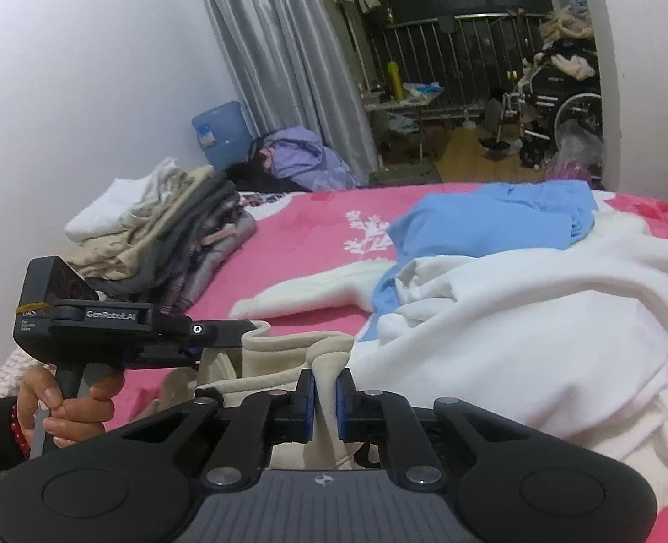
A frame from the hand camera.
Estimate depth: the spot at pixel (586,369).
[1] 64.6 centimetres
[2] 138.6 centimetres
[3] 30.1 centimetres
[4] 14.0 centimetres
[4]
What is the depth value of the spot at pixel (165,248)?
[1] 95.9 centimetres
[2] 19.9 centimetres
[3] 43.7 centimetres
[3]
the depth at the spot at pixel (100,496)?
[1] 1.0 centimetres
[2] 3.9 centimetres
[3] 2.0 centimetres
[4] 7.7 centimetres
[2]
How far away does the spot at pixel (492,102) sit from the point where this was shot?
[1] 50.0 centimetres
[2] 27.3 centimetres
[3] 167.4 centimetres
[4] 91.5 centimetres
[3]
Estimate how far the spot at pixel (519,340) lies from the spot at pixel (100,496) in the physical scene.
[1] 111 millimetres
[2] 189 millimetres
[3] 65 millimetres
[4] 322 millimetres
[2]
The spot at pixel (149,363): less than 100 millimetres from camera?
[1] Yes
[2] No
[2]
